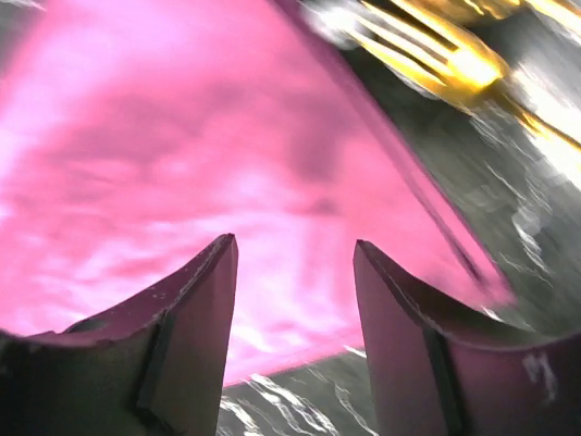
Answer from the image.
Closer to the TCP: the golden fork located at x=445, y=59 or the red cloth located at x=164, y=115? The golden fork
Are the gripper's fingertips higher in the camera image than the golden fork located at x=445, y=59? No
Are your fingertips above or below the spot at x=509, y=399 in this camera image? Above
